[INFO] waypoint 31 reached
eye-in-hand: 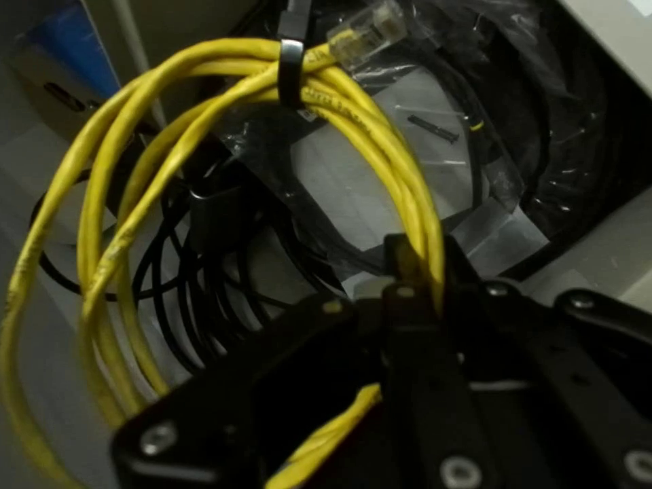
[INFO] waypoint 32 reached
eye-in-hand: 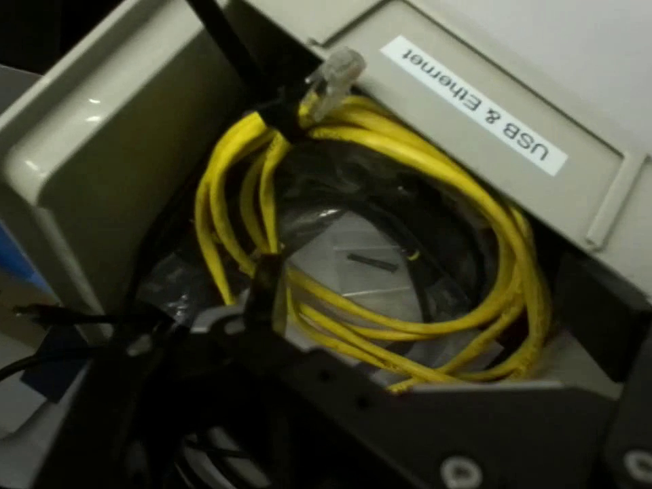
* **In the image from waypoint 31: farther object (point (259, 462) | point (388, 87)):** Point (388, 87)
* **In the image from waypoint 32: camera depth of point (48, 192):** 150 millimetres
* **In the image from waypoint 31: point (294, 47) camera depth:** 156 millimetres
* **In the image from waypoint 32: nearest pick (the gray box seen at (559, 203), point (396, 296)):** The gray box seen at (559, 203)
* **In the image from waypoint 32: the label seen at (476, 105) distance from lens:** 161 millimetres
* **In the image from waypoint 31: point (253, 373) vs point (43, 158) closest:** Point (253, 373)
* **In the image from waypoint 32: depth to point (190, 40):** 162 millimetres
